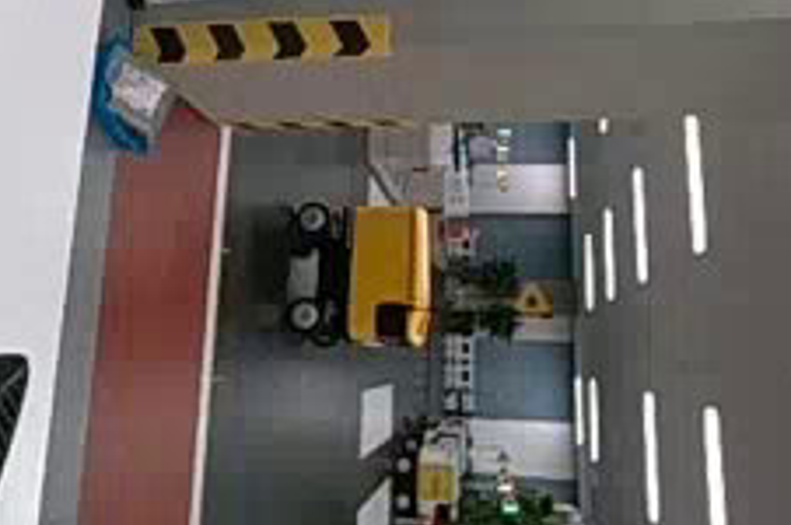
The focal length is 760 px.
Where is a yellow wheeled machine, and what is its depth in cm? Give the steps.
Location: (358, 246)
Edge pixels: (360, 208), (360, 341)
Span in pixels = 341 - 208 = 133 px
Physical span ≈ 71.7 cm
Depth = focal length × physical span / span in pixels = 760 × 71.7 / 133 = 409.7 cm
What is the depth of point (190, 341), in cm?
284.3
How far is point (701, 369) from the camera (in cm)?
604.8
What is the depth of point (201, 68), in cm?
249.5
